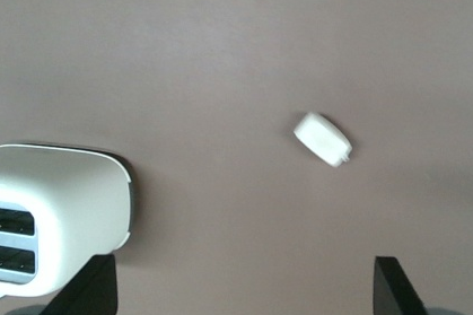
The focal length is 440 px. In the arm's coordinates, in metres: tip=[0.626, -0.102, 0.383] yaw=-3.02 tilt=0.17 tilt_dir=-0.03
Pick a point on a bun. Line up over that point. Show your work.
Bun: at (321, 138)
Spot straight below the gripper: (316, 149)
Error right in the image ≈ 0.006 m
Error up in the image ≈ 0.013 m
Image right, in the arm's axes = (cos(yaw), sin(yaw)) = (cos(-3.02), sin(-3.02)) = (-0.993, -0.121)
Image up, in the arm's axes = (-sin(yaw), cos(yaw)) = (0.121, -0.993)
Move = error right × image right + error up × image up = 0.006 × (-0.993, -0.121) + 0.013 × (0.121, -0.993) = (-0.004, -0.014) m
Goal = tip + move = (0.626, -0.102) + (-0.004, -0.014) = (0.622, -0.116) m
Distance to move = √((-0.004)² + (-0.014)²) = 0.015 m
Lined up before moving (within 0.02 m)? 0.015 < 0.02, so yes
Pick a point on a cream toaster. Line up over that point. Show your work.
Cream toaster: at (20, 220)
Spot straight below the gripper: (316, 149)
Error right in the image ≈ -0.312 m
Error up in the image ≈ -0.065 m
Image right, in the arm's axes = (cos(yaw), sin(yaw)) = (cos(-3.02), sin(-3.02)) = (-0.993, -0.121)
Image up, in the arm's axes = (-sin(yaw), cos(yaw)) = (0.121, -0.993)
Move = error right × image right + error up × image up = -0.312 × (-0.993, -0.121) + (-0.065) × (0.121, -0.993) = (0.302, 0.102) m
Goal = tip + move = (0.626, -0.102) + (0.302, 0.102) = (0.928, 0.000) m
Distance to move = √(0.302² + 0.102²) = 0.319 m
Lined up before moving (within 0.02 m)? 0.319 ≥ 0.02, so no
